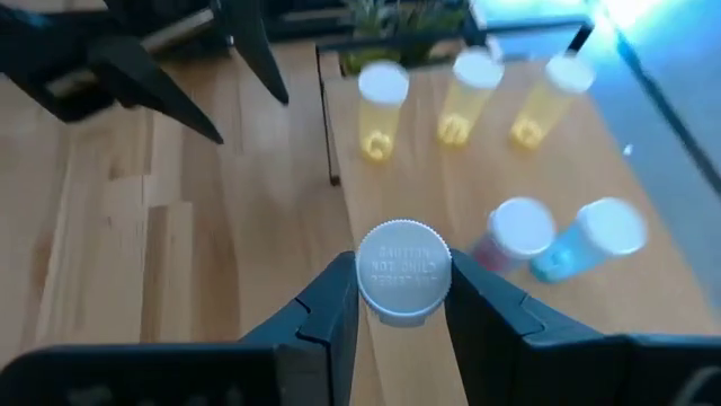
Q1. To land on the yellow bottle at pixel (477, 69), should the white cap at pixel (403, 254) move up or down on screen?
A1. up

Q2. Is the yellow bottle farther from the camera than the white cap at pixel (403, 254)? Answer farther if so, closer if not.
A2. farther

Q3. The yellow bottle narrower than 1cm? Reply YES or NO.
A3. NO

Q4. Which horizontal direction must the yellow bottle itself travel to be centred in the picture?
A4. left

